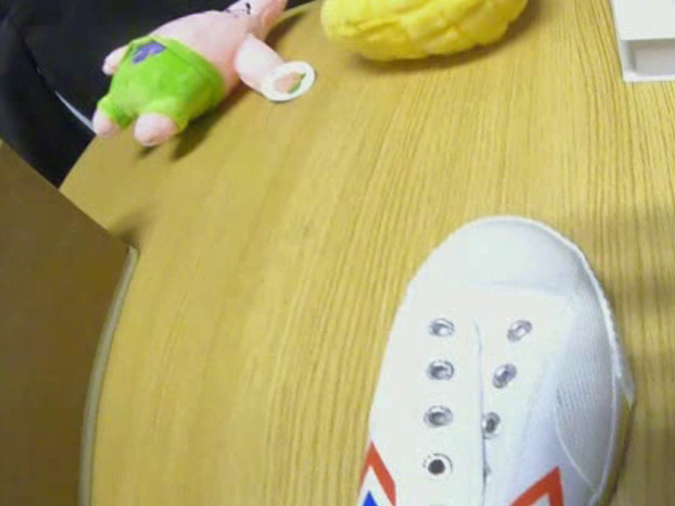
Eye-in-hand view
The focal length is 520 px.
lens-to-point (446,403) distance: 6.5 inches
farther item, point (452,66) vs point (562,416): Point (452,66)
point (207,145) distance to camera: 18.3 inches
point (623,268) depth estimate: 7.6 inches
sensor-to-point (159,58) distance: 17.6 inches
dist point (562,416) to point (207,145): 16.2 inches
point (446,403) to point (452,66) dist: 11.1 inches
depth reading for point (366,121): 13.8 inches
